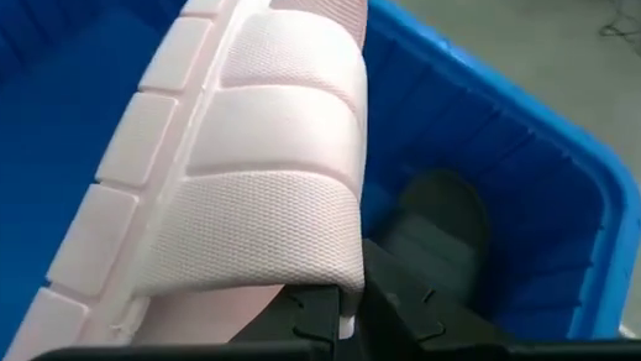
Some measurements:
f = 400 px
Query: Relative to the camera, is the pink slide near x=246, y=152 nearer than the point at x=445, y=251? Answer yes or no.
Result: Yes.
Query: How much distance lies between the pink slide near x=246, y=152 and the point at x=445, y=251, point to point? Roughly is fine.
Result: Approx. 26cm.
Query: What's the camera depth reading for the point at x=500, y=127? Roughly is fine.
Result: Approx. 32cm.
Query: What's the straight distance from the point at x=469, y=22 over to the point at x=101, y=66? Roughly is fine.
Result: Approx. 184cm.
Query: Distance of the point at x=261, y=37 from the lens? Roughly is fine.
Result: Approx. 11cm.
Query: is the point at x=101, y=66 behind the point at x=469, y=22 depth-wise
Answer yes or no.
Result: No.
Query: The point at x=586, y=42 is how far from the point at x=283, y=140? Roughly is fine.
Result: Approx. 248cm.
